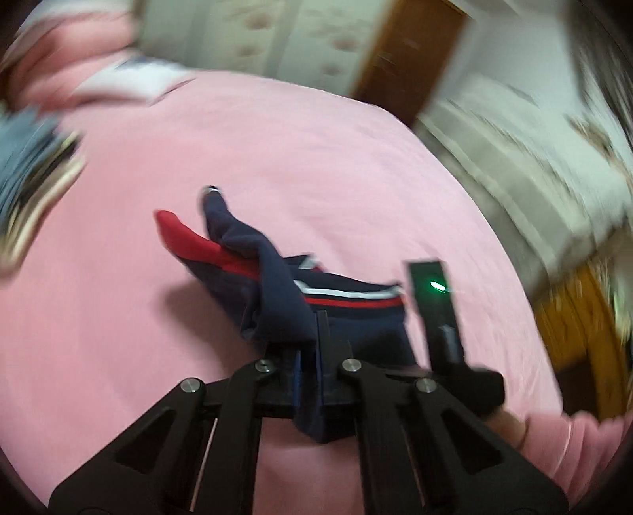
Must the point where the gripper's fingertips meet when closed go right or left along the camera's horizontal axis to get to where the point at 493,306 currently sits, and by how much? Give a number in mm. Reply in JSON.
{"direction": "right", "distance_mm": 438}

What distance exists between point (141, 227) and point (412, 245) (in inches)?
20.14

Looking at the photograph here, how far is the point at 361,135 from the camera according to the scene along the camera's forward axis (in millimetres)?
914

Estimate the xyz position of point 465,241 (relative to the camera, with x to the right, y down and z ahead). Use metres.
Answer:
(0.437, -0.038, 0.603)

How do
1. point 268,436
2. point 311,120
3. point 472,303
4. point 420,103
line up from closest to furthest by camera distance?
1. point 268,436
2. point 472,303
3. point 311,120
4. point 420,103

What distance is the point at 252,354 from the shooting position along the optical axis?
0.826 ft

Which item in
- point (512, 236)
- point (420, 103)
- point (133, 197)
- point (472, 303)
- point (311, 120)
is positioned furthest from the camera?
point (420, 103)

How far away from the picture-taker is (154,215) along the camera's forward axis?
329 mm

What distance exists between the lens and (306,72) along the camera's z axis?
207.7cm

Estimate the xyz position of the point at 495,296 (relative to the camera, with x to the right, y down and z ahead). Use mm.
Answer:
(464, 104, 487)

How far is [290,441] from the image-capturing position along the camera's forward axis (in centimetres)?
19.8

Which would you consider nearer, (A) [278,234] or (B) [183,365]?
(B) [183,365]

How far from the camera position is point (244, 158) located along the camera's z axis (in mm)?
514

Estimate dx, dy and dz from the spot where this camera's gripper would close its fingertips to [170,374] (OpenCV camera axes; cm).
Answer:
(-15.1, 9.2, 7.3)

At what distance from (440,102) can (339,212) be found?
9.303 feet

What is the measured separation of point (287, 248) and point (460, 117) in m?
2.580

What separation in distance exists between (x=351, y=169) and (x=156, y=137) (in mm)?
546

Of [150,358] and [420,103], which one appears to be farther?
[420,103]

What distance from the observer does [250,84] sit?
110.7cm

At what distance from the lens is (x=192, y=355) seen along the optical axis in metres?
0.227

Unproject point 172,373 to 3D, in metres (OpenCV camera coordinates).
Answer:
(-0.150, 0.125, 0.205)

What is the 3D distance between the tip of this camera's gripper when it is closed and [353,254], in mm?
295

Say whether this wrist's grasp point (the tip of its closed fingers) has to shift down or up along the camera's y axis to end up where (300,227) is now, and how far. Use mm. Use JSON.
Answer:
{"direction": "up", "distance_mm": 83}

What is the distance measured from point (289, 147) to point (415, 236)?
0.401m

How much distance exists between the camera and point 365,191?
57.9cm

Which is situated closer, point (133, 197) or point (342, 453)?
point (342, 453)

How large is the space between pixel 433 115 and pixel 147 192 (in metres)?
2.888
